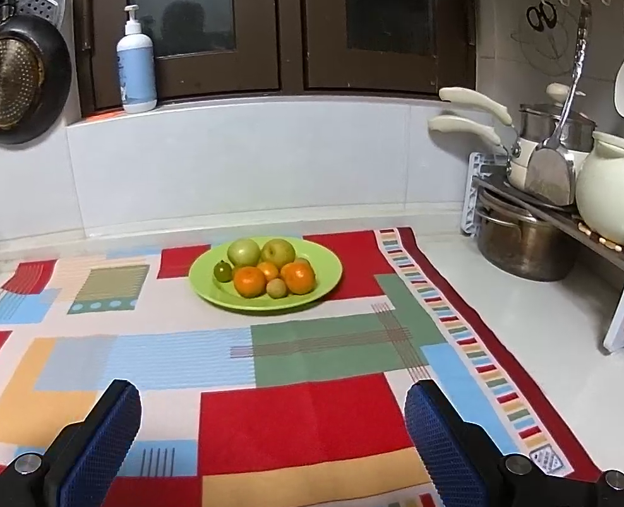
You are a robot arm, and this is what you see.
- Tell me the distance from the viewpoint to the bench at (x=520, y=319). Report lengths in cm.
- 47.5 centimeters
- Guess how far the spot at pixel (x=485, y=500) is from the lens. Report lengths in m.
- 0.063 meters
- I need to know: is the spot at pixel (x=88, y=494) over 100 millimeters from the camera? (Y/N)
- N
